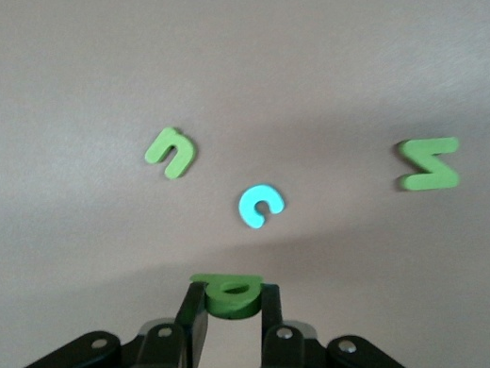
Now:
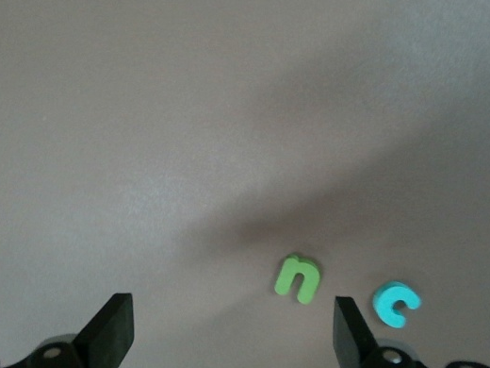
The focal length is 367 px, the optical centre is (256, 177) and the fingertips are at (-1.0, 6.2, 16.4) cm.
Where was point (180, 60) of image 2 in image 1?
out of view
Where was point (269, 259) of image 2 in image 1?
[148, 125]
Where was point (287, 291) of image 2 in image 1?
[156, 161]
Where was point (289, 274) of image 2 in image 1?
[164, 143]
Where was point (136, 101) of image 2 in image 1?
out of view
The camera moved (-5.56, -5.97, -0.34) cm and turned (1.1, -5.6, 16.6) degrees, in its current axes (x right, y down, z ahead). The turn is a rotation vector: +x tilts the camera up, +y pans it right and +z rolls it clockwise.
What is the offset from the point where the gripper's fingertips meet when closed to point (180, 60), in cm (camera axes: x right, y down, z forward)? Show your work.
Same point in image 1: out of view, so can't triangulate
Estimated depth ≈ 21.8 cm
Right of the camera = (x − centre x) × depth / focal length = (180 − 256) × 21.8 / 367 = -4.5 cm
Down from the camera = (y − centre y) × depth / focal length = (60 − 177) × 21.8 / 367 = -6.9 cm
Offset = (right, down, depth) − fingertips = (-4.5, -6.9, 21.8) − (-1.0, 6.2, 16.4) = (-3.5, -13.1, 5.4) cm
If I closed now, would that point be between the fingertips? no
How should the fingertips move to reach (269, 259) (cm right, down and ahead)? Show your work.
Same point in image 1: (148, 125)
Lens distortion: small
Without the rotation = (148, 125) rotated by (-1.1, 5.6, -16.6) degrees = (177, 160)
Disparity in y = 160 − 259 = -99 px
Pixels from centre = 160 − 177 = -17 px
Depth = (focal length × move down − pixels from centre × move ahead) / disparity = (367 × (-5.97) − (-17) × (-0.34)) / (-99) = (-2190.99 − 5.78) / (-99) = -2196.77 / (-99) = 22.2 cm
Right of the camera = (x − centre x) × depth / focal length = (269 − 256) × 22.2 / 367 = 0.8 cm
Down from the camera = (y − centre y) × depth / focal length = (259 − 177) × 22.2 / 367 = 5.0 cm
Offset = (right, down, depth) − fingertips = (0.8, 5.0, 22.2) − (-1.0, 6.2, 16.4) = (1.8, -1.2, 5.8) cm
If I closed now, would that point be between the fingertips? no
